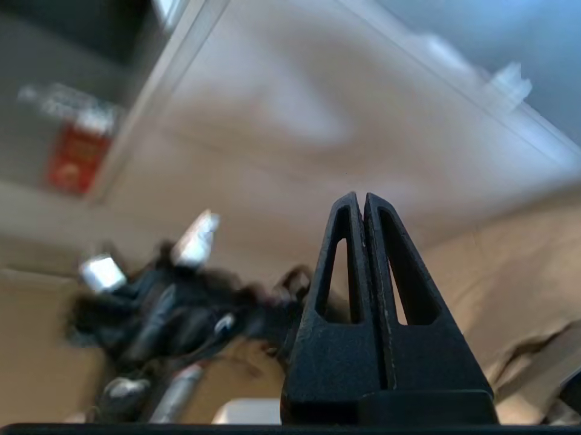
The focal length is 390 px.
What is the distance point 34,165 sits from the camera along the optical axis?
1281 millimetres

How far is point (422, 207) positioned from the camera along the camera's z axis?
1.11 meters

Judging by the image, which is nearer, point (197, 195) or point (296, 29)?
point (296, 29)

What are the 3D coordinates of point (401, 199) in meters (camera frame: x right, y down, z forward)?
(0.307, -0.052, 1.067)

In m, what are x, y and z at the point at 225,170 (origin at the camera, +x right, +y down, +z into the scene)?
(-0.157, -0.114, 0.961)

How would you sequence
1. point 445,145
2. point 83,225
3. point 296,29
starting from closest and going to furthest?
point 296,29, point 445,145, point 83,225

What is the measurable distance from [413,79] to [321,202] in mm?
459

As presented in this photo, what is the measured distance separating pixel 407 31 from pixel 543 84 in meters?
0.25

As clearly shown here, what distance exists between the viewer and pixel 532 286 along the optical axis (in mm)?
1117

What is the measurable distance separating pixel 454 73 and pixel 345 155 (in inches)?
11.90

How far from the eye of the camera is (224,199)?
1.07 m

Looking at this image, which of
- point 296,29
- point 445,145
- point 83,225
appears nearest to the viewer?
point 296,29

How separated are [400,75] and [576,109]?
0.32 meters

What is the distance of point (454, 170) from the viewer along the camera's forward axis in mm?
947

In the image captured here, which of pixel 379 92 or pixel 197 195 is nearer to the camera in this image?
pixel 379 92

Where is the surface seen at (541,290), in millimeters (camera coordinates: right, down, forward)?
(746, 219, 1093)

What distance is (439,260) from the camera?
1.42m

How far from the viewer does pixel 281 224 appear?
1195 mm

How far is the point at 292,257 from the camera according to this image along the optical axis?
55.04 inches

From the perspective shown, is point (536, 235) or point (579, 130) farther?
point (536, 235)

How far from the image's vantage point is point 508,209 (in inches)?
43.66

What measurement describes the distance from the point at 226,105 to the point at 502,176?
70.9cm

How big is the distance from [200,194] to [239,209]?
0.12 m
